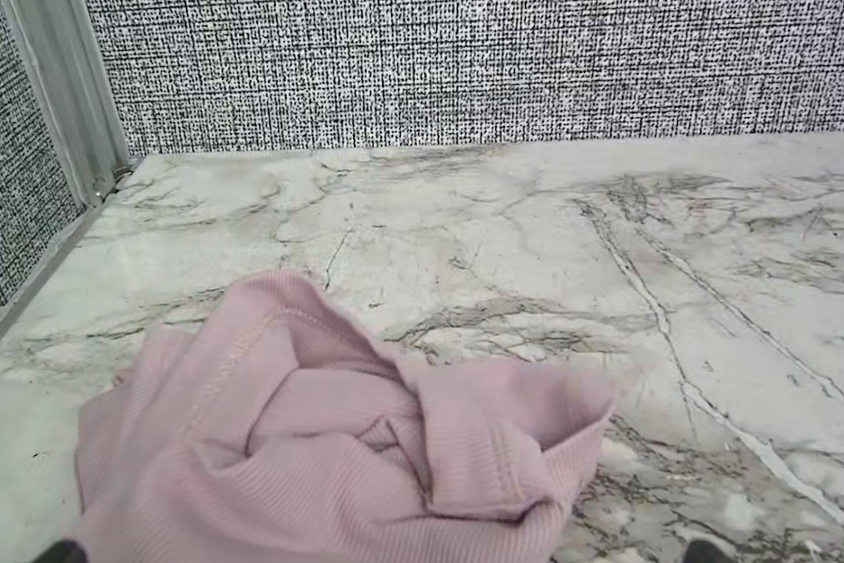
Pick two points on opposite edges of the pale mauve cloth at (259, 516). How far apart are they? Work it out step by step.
True size: about 13.1 cm
Edge pixels: (84, 508), (559, 530)
Apparent size = sqrt((559 - 84)^2 + (530 - 508)^2) = 476 px
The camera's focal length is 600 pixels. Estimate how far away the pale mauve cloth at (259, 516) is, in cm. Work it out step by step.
Depth = focal length * true size / apparent size = 600 * 13.1 / 476 = 16.5 cm
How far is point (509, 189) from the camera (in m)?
0.414
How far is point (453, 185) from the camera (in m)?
0.422
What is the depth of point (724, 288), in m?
0.319
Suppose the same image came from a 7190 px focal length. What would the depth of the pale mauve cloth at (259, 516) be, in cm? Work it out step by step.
Depth = focal length * true size / apparent size = 7190 * 13.1 / 476 = 197.9 cm
